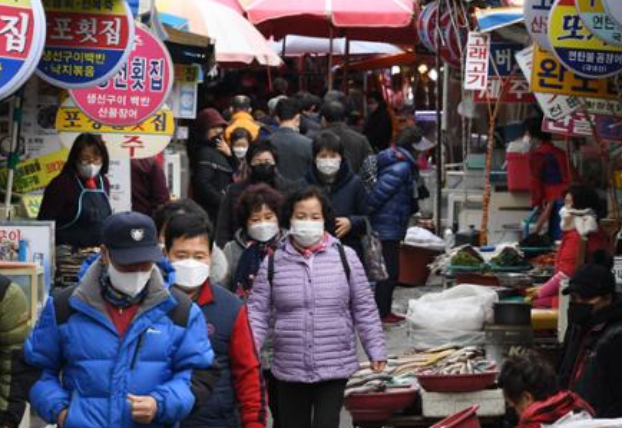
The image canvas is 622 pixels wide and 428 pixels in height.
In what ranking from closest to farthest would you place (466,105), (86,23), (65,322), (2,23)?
1. (65,322)
2. (2,23)
3. (86,23)
4. (466,105)

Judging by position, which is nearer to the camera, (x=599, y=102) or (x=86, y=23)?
(x=86, y=23)

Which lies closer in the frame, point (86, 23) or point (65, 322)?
point (65, 322)

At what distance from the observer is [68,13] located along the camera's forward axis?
10.5 meters

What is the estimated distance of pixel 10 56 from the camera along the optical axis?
324 inches

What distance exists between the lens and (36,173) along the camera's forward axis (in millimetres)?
12874

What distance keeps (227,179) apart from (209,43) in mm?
1467

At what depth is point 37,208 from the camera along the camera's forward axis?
12.6 m

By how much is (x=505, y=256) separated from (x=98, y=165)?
408 centimetres

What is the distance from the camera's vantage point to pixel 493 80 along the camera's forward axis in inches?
709

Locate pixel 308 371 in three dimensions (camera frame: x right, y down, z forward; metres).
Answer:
(-0.01, 0.87, 9.20)

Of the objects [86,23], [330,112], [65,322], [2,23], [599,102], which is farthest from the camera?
[330,112]

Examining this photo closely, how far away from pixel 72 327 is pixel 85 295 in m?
0.13

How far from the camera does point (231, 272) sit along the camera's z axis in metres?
9.81

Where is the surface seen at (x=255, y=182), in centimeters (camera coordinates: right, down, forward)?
(-40, -23, 1222)

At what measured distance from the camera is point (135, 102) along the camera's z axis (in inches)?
486

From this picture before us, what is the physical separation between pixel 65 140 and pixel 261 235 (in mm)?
3779

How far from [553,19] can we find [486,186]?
6.75 m

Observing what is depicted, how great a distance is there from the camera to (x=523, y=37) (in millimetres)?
17327

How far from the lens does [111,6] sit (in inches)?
412

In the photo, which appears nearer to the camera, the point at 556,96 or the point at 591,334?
the point at 591,334

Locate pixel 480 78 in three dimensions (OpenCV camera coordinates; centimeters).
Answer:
(177, -142, 1733)

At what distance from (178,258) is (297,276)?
185 centimetres
